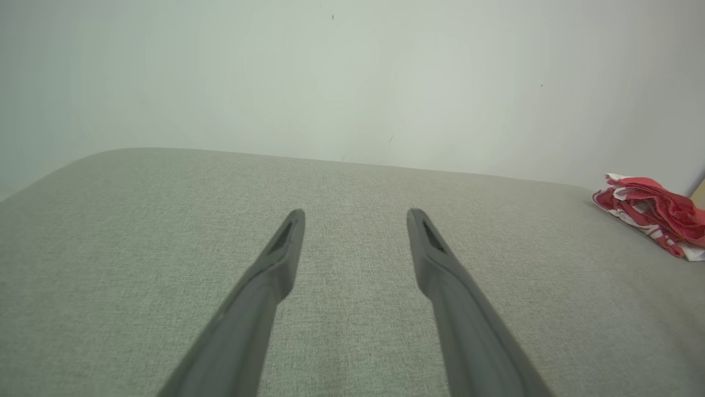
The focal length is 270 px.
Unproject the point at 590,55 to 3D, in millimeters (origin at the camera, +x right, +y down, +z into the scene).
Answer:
(620, -351, 666)

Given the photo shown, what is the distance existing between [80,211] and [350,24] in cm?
56.4

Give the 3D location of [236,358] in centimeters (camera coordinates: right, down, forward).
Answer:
(-2.5, 3.6, 5.6)

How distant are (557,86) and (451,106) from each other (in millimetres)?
298

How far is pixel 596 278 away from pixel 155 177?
1.761 feet

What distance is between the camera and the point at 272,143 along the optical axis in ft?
2.202

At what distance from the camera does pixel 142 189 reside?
1.007 feet

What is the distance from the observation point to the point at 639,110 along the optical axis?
0.754 m

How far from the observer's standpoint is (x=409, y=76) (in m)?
0.639

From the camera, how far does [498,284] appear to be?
25.3 centimetres

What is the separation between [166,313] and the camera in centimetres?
18.3

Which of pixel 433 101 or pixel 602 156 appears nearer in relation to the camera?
pixel 433 101

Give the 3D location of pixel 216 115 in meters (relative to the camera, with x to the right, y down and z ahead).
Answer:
(-0.319, -0.176, 0.625)

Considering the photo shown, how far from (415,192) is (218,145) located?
1.671 ft

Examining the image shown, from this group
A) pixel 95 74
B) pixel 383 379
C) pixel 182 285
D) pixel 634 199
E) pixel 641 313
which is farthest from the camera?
pixel 95 74

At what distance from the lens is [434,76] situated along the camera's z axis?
0.645 meters

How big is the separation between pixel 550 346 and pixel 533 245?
0.135 m

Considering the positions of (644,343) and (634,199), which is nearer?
(644,343)

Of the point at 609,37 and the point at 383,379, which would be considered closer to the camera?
the point at 383,379

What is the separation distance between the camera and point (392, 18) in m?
0.577

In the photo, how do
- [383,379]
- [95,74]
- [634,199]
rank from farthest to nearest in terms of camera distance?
[95,74], [634,199], [383,379]

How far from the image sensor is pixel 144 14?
0.516 meters

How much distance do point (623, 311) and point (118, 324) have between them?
43.9 cm
